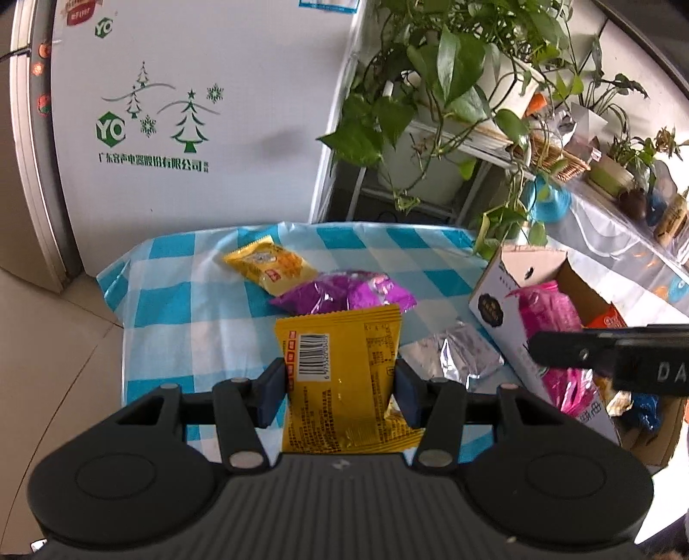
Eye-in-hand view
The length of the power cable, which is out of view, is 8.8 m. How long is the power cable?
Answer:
The power cable is 8.8 m long.
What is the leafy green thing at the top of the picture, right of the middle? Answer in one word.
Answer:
Plant
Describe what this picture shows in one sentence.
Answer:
A black gripper is in front of a yellow packet at a table with a blue and white checked cloth, with other colourful packets, an open box, leafy plants and a large white panel with green tree drawings around it.
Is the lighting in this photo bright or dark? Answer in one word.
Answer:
Bright
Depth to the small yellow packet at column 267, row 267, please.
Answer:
approximately 0.316 m
